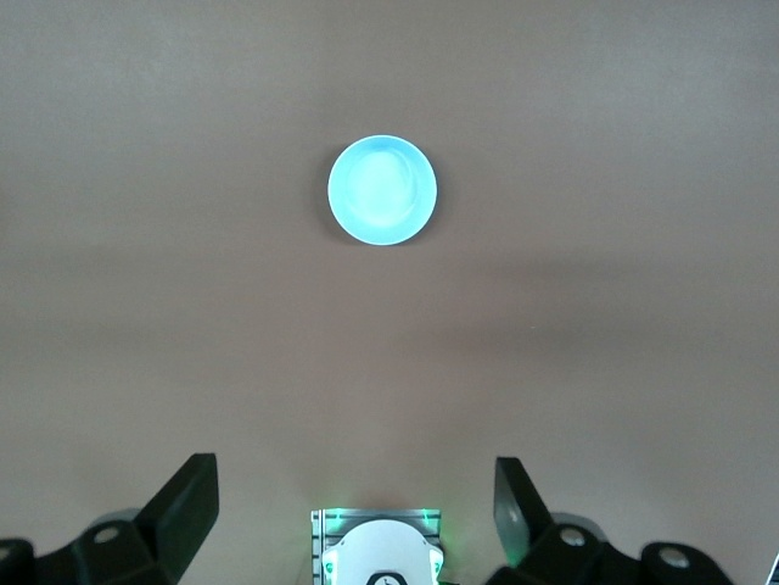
> How deep is the blue bowl seen at column 382, row 189 relative to the fingertips, in the gripper's pointing direction, in inches?
About 16.4 in.
> Alignment to the blue bowl seen at column 382, row 189, two components please: lateral and vertical. Measure in inches.
0.1 in to the right; 5.4 in up.
